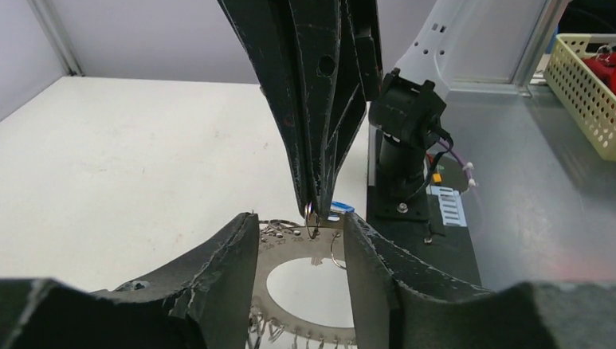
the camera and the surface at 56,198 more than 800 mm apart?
No
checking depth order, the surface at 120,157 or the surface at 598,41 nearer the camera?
surface at 120,157
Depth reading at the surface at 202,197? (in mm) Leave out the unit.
491
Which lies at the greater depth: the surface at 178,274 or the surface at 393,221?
surface at 393,221
